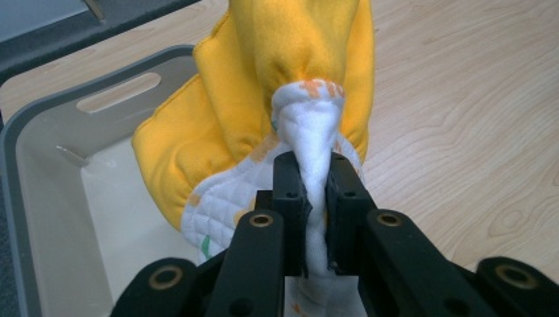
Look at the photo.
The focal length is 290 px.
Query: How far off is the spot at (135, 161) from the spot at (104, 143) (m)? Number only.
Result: 0.041
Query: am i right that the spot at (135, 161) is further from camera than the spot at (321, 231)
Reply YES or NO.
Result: YES
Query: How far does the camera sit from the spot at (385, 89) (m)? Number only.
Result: 0.355
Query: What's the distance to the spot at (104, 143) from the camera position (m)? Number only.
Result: 0.323
